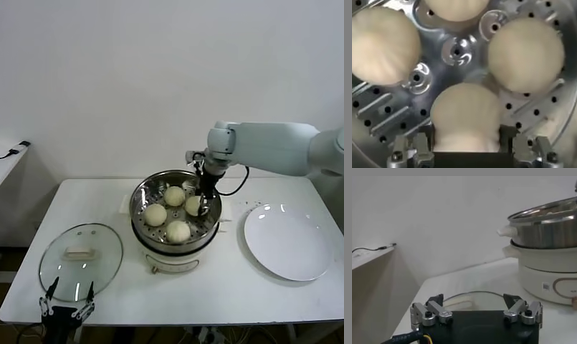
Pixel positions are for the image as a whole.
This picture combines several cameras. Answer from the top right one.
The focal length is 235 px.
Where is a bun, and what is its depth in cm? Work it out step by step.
Location: (466, 114)
Edges: (431, 117), (500, 117)
Size in the image = 500 - 431 = 69 px
Actual size: about 6.5 cm
Distance from the camera = focal length * actual size / size in the image = 235 * 6.5 / 69 = 22.1 cm
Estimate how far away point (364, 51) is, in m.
0.207
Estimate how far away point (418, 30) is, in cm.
25.7
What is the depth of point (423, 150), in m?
0.158
